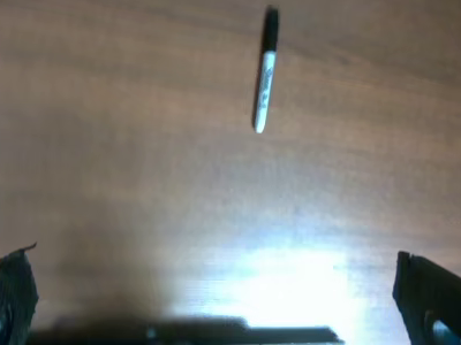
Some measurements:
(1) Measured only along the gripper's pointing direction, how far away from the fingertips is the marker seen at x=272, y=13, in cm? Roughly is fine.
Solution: 37
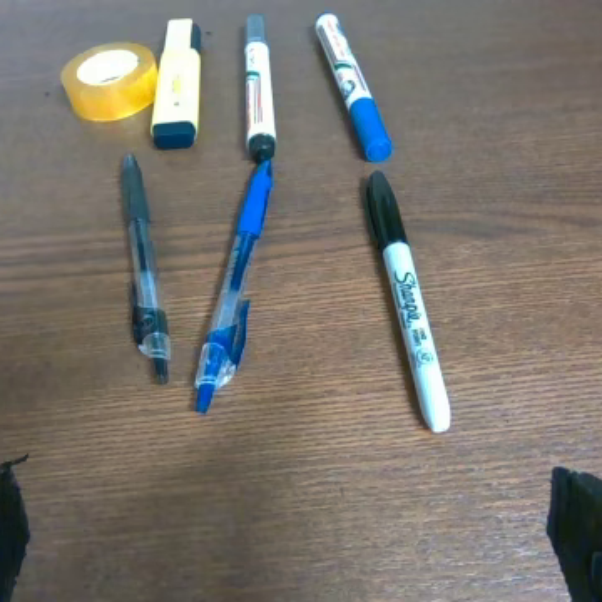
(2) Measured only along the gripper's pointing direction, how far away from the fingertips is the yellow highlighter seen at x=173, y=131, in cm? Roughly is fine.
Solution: 24
